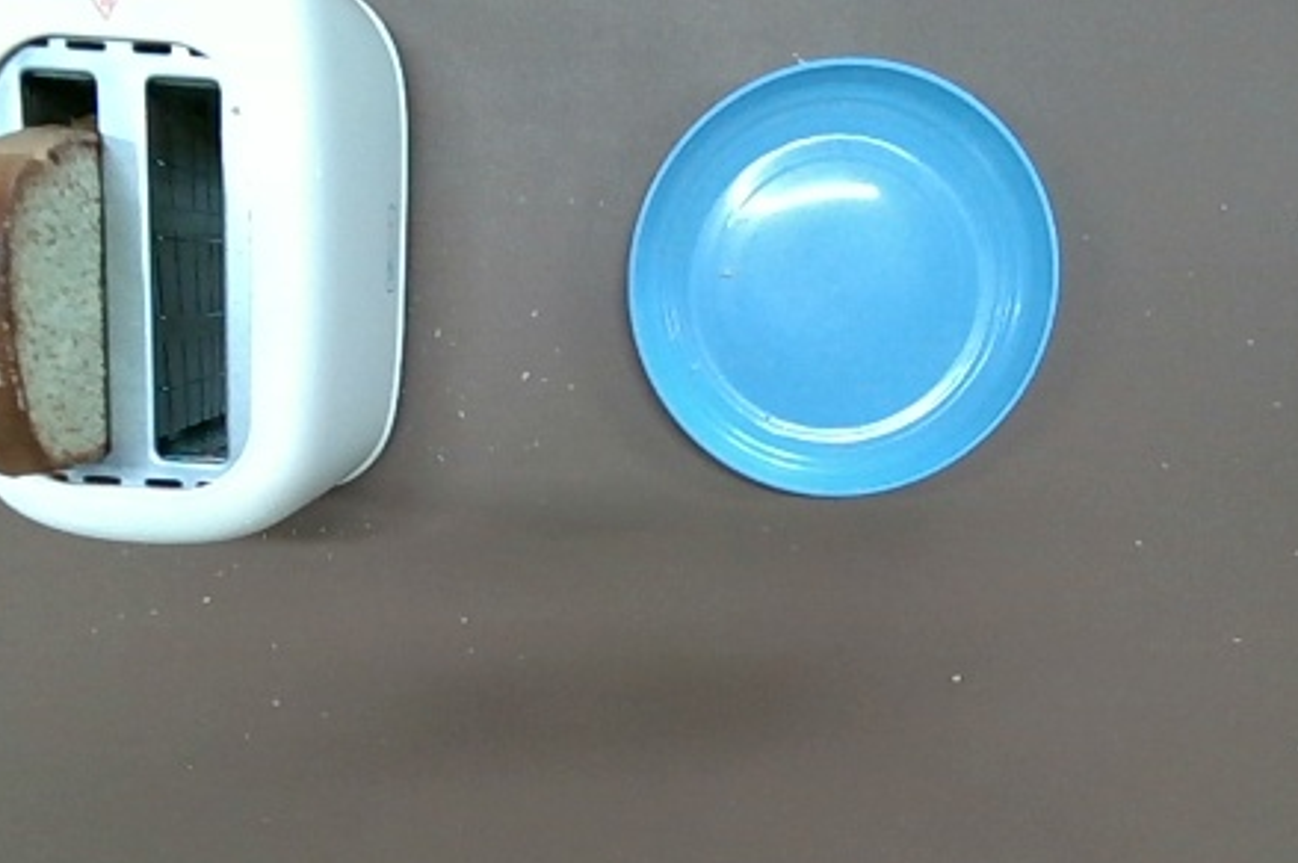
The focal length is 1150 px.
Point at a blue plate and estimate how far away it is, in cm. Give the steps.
Position in the image: (847, 258)
Opposite edges: (844, 60), (844, 495)
Size in the image = 495 - 60 = 435 px
Actual size ≈ 19.6 cm
Distance = focal length · actual size / size in the image = 1150 · 19.6 / 435 = 51.8 cm
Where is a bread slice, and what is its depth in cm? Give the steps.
Position in the image: (19, 208)
Opposite edges: (16, 134), (29, 471)
Size in the image = √((29 - 16)² + (471 - 134)²) = 337 px
Actual size ≈ 10.1 cm
Distance = focal length · actual size / size in the image = 1150 · 10.1 / 337 = 34.5 cm
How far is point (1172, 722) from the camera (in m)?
0.60
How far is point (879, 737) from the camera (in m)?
0.60
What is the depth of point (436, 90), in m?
0.53
